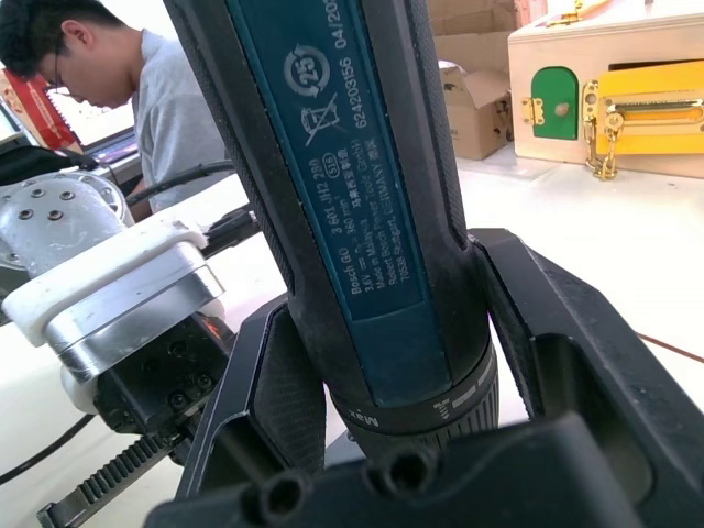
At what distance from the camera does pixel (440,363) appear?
Approx. 7.4 centimetres
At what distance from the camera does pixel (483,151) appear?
Approx. 46.9 centimetres
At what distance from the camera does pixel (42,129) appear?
Approx. 104.0 centimetres
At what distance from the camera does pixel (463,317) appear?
Approx. 7.3 centimetres
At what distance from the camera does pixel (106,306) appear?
Approx. 10.8 centimetres
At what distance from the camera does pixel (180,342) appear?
Approx. 13.2 centimetres
